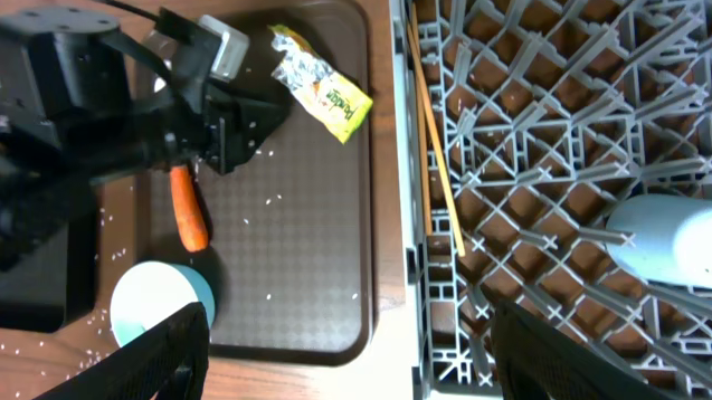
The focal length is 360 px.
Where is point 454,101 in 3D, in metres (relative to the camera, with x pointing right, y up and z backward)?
(0.102, 0.102, -0.375)

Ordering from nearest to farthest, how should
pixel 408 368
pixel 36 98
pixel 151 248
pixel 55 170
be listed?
pixel 36 98 → pixel 55 170 → pixel 408 368 → pixel 151 248

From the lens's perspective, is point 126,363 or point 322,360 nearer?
point 126,363

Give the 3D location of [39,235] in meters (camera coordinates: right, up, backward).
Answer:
(-0.207, -0.023, -0.233)

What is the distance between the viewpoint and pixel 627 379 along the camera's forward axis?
62 millimetres

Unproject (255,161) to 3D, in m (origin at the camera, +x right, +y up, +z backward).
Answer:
(-0.119, 0.046, -0.427)

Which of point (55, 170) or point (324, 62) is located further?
point (324, 62)

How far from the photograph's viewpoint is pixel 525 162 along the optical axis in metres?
0.353

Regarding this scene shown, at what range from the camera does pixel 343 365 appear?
1.296ft

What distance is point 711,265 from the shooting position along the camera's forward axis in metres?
0.240

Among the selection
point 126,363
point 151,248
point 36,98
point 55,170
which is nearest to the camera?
point 126,363

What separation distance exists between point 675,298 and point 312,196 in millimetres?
352

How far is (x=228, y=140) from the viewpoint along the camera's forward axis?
34.1 centimetres

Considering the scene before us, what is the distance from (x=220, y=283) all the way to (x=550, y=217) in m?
0.369

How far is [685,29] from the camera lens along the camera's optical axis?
30.1 cm

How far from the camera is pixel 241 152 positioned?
0.359m

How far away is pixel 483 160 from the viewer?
0.364 meters

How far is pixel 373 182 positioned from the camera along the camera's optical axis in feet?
1.305

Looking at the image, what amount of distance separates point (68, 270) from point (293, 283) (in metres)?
0.283

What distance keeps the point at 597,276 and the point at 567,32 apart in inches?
9.34

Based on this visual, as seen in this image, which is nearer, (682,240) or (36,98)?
(36,98)

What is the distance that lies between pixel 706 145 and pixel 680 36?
0.099 metres

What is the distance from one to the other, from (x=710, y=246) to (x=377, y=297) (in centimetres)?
27.1
